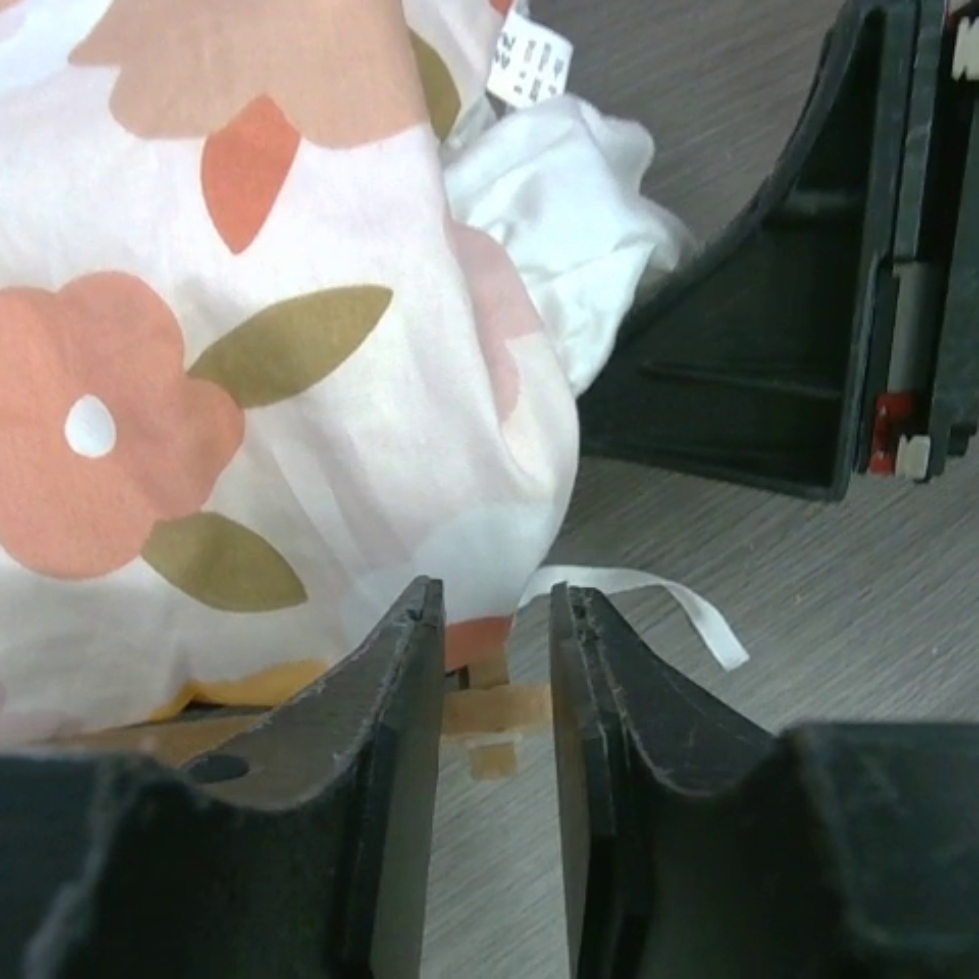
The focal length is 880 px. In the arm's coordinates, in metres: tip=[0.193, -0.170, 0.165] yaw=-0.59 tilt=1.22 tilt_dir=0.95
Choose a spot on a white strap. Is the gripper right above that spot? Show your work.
White strap: pixel (720, 633)
Going straight down, the gripper lands at: (499, 620)
Gap right in the image ≈ 0.090 m
Gap up in the image ≈ 0.026 m
Image right, in the arm's axes = (cos(yaw), sin(yaw)) = (cos(-0.59), sin(-0.59)) = (0.831, -0.556)
Image up, in the arm's axes = (-sin(yaw), cos(yaw)) = (0.556, 0.831)
Move = gap right × image right + gap up × image up = 0.090 × (0.831, -0.556) + 0.026 × (0.556, 0.831) = (0.089, -0.028) m
Target = tip + move = (0.193, -0.170) + (0.089, -0.028) = (0.282, -0.198) m
Distance to move = √(0.089² + (-0.028)²) = 0.093 m
Lined up (within 0.02 m)? 0.093 ≥ 0.02, so no
